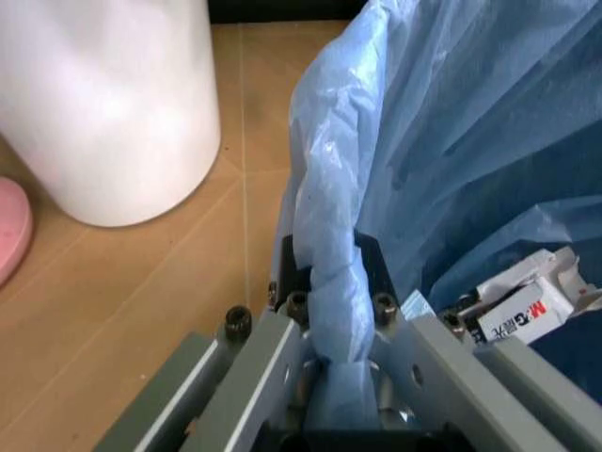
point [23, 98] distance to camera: 36.2 centimetres
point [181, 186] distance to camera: 53.9 centimetres
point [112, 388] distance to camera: 41.9 centimetres
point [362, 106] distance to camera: 9.8 centimetres
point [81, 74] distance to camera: 35.6 centimetres
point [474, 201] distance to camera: 19.9 centimetres
